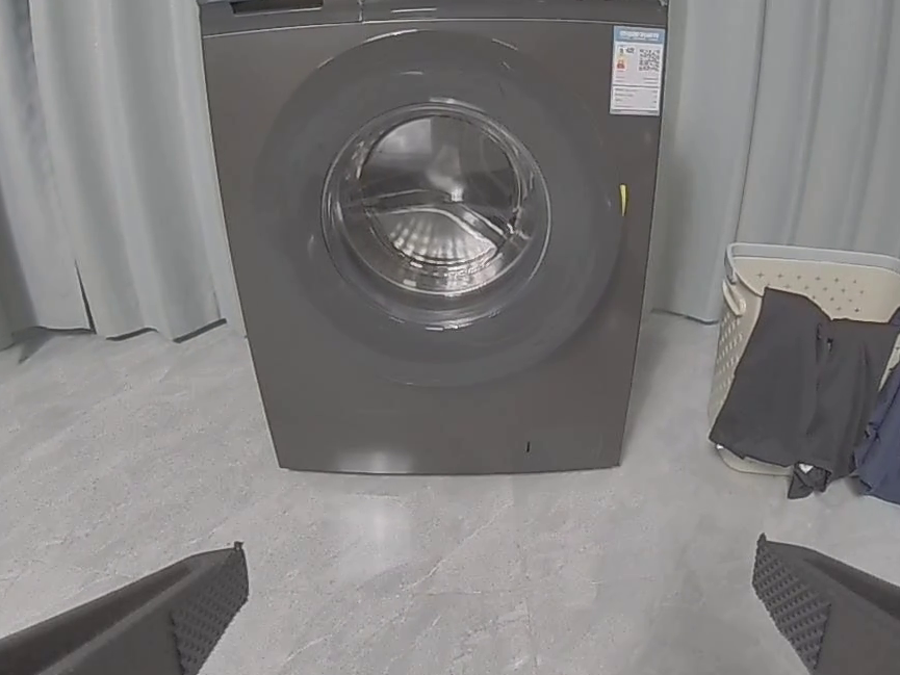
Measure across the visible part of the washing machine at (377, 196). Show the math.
Physical size: about 58.1 cm
Edges: (221, 196), (653, 196)
Size in the image = 653 - 221 = 432 px
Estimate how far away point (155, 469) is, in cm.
87.1
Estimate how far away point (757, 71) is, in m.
1.116
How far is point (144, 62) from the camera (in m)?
1.069
